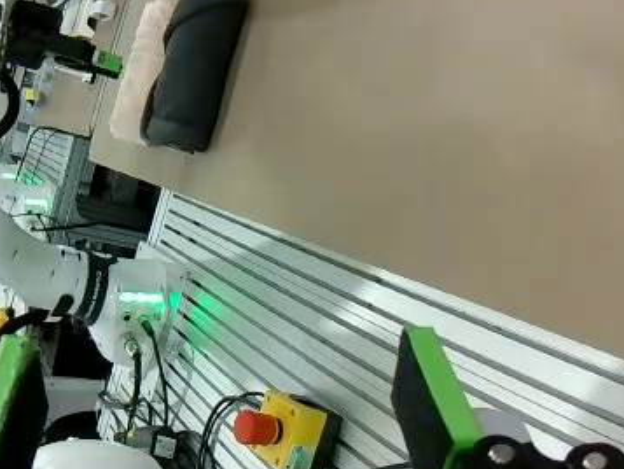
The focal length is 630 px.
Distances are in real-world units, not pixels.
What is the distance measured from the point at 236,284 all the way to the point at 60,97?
1.71 metres

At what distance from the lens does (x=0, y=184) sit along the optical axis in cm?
200.2

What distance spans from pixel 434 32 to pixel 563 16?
11.8 cm

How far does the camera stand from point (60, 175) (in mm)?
1994

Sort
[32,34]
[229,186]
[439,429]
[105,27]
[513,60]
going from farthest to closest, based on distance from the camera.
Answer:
[105,27] → [32,34] → [229,186] → [513,60] → [439,429]

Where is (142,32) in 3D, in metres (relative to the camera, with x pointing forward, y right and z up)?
(0.843, -0.235, 0.284)

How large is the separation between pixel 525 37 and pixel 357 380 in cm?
40.9

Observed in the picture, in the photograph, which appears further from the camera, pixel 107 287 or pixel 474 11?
pixel 107 287

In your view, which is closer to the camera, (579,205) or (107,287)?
(579,205)

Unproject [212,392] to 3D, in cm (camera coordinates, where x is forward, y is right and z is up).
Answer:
(90.5, -14.1, -23.2)

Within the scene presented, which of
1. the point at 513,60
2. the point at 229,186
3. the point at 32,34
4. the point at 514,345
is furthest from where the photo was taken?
the point at 32,34

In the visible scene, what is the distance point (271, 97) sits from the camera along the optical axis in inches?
25.42

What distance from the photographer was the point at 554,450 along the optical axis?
0.47 m

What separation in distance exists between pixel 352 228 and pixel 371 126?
0.273 feet

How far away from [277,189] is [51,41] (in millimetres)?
413

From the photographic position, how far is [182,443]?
92.4 centimetres

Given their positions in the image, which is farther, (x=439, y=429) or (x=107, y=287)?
(x=107, y=287)

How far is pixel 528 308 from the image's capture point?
1.194ft

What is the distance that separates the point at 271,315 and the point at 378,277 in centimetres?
20.2

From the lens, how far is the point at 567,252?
349mm

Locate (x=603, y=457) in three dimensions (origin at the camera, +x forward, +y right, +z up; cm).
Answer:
(10.0, 5.2, -3.9)

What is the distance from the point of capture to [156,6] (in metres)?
0.84

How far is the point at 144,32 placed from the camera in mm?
844
